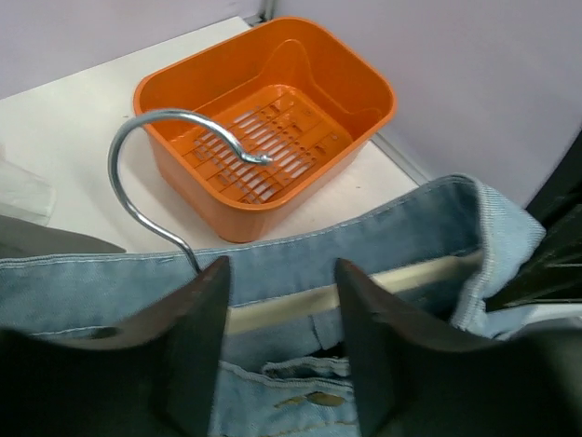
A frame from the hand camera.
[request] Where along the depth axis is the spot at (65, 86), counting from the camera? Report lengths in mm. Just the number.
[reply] 681
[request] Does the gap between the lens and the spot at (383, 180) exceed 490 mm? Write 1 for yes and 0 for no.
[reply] 1
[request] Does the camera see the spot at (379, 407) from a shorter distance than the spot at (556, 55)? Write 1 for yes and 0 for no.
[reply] 1
